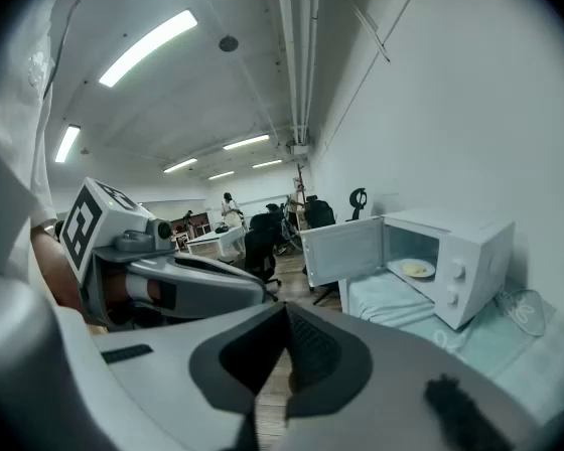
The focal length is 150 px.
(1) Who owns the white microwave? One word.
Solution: Unknown
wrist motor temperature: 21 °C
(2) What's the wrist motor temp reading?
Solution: The wrist motor temperature reads 21 °C.
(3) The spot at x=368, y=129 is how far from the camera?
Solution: 117.0cm.
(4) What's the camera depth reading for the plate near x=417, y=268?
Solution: 43.0cm.
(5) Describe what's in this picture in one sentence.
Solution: A gripper's-eye view of a large white room with office chairs and desks, an open microwave with a plate inside on a cloth-covered surface to the right, and a second gripper-like device with a marker cube on the left.
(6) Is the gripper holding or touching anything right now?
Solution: Nothing that I can see
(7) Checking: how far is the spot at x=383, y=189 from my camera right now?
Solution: 118.8cm.
